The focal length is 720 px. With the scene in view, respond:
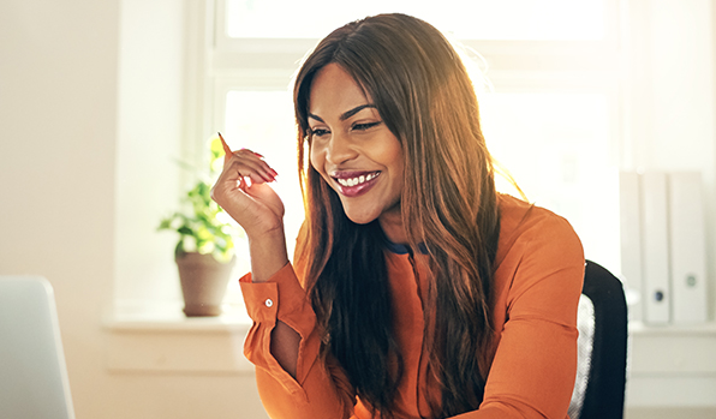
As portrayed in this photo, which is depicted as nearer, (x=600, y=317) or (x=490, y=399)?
(x=490, y=399)

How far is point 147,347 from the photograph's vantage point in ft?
6.35

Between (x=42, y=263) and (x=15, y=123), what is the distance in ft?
1.29

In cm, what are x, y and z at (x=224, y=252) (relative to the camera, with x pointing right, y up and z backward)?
(-39, -13, -209)

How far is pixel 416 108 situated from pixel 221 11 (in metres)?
1.58

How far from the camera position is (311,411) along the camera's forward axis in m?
1.06

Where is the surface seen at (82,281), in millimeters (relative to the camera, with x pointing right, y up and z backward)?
(-749, -196, -1955)

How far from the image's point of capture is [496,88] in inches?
94.5

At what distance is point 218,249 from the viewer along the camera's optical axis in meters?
2.08

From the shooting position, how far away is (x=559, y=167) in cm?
237

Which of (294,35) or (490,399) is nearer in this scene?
(490,399)

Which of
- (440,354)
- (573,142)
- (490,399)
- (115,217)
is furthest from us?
(573,142)

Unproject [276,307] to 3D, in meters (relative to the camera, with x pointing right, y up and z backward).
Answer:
(-0.12, -0.14, -1.05)

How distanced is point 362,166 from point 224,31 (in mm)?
1513

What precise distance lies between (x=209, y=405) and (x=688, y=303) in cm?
133

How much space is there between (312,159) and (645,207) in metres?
1.16

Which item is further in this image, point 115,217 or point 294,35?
point 294,35

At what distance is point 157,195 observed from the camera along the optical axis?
2.24 m

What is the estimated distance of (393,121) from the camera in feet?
3.49

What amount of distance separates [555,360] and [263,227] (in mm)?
481

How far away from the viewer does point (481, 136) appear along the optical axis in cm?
111

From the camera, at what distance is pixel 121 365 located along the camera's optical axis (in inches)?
76.2

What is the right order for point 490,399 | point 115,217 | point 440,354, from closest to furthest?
point 490,399 → point 440,354 → point 115,217
